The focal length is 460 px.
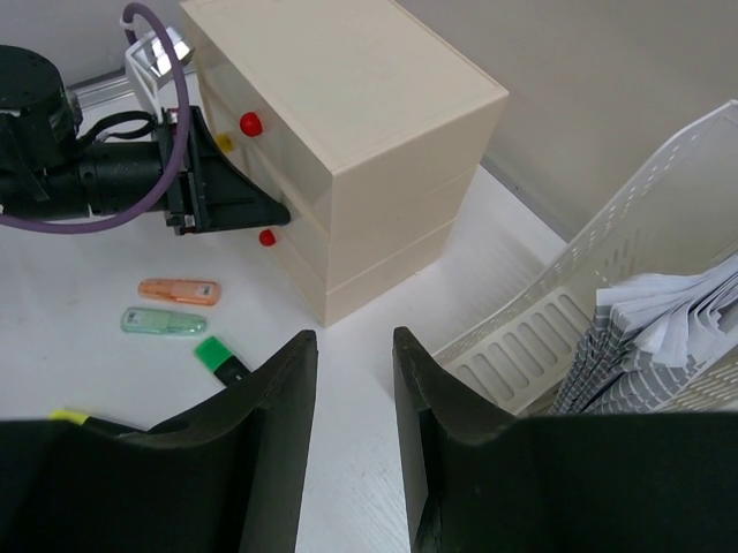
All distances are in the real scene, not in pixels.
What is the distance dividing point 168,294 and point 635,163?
1.748 ft

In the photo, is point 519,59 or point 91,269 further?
point 519,59

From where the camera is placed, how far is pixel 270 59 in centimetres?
35.2

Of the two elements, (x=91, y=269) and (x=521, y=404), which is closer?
(x=521, y=404)

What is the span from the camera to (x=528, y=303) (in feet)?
1.639

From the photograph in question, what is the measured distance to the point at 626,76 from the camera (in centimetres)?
46.5

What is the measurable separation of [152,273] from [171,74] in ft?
0.782

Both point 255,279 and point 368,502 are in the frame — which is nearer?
point 368,502

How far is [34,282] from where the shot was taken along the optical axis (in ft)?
1.607

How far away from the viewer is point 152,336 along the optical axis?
474 millimetres

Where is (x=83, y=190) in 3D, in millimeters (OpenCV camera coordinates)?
(-205, -64, 322)

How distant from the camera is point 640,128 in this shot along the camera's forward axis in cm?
47.8

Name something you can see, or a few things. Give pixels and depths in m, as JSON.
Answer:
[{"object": "box", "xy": [346, 115], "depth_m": 0.326}, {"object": "rack", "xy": [646, 230], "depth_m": 0.431}]

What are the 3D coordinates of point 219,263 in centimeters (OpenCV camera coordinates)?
(-17.6, -1.9, 52.8)

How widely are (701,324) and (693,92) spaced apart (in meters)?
0.290

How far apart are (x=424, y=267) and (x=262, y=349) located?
0.700 ft

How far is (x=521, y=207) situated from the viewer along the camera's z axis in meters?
0.622

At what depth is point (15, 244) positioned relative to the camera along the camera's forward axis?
511 millimetres
